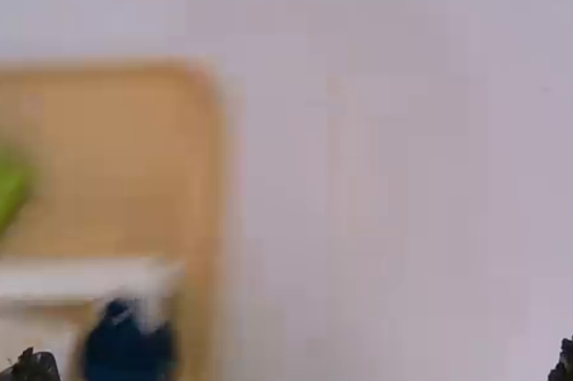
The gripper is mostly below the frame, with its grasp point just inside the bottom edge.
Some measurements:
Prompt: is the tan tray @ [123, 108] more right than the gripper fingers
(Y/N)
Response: N

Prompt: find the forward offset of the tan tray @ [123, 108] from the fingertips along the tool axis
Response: 7.6 in or so.

